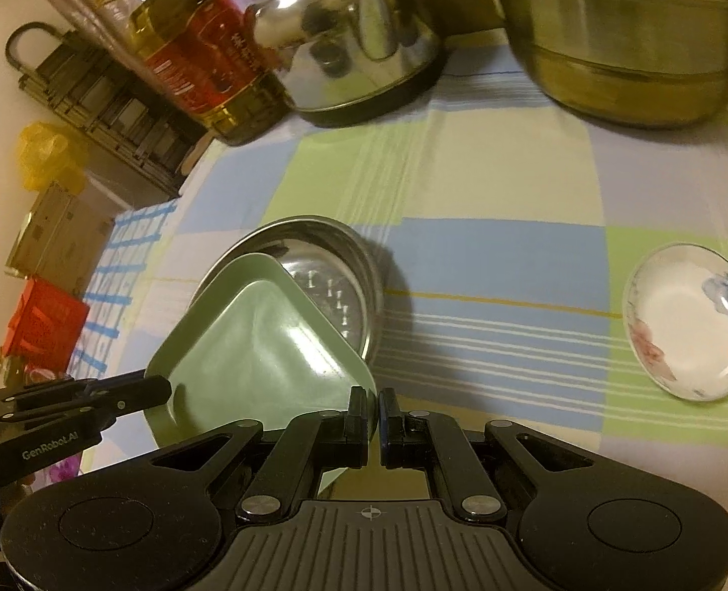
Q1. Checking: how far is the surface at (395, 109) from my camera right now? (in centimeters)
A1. 40.3 cm

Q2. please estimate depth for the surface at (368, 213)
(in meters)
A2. 0.344 m

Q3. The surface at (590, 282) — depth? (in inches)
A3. 8.8 in

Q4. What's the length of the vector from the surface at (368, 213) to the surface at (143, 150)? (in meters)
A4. 2.094 m

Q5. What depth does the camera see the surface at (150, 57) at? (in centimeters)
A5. 36.8 cm

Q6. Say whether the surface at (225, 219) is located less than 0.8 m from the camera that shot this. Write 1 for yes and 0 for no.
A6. 1

